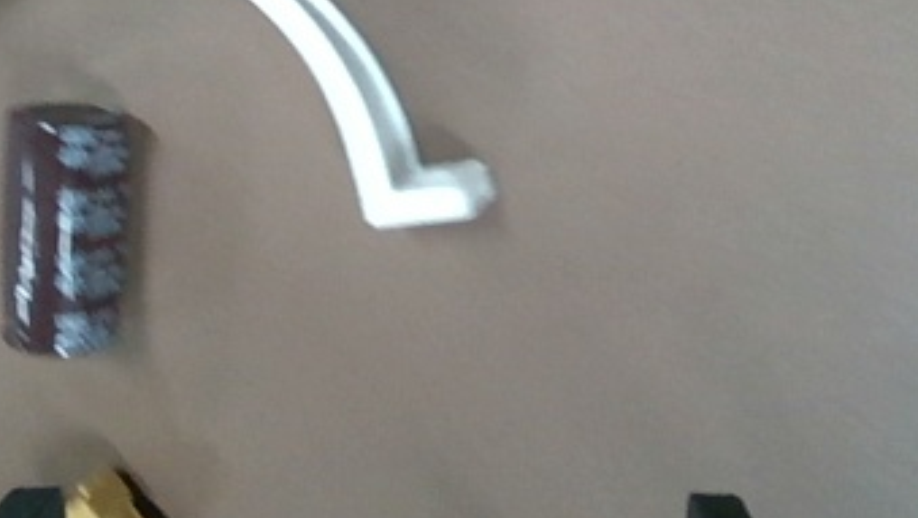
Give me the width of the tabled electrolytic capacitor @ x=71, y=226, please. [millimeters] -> 29 mm.
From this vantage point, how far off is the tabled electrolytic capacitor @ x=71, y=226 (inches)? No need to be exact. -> 10 in.
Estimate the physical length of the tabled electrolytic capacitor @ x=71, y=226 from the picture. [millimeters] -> 64 mm.
